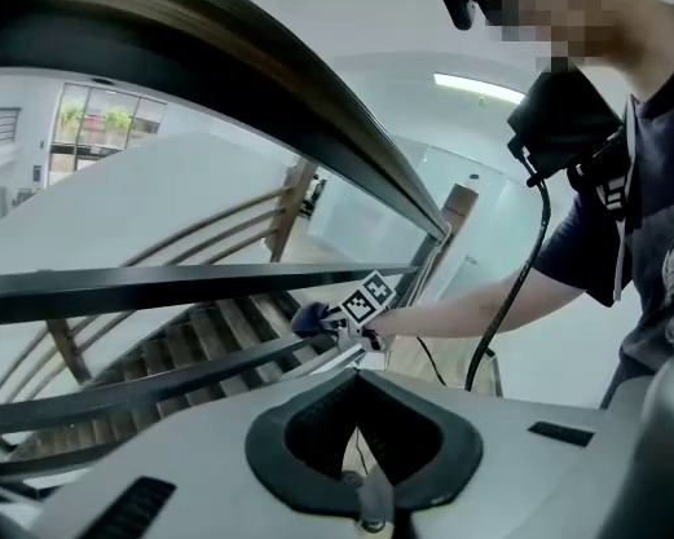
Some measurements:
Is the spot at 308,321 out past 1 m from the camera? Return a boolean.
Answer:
False
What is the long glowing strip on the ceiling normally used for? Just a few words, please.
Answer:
Lighting the room
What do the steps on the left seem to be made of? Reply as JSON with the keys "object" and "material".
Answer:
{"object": "steps", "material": "wood"}
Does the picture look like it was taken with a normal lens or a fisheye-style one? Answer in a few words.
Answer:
A fisheye-style wide-angle lens
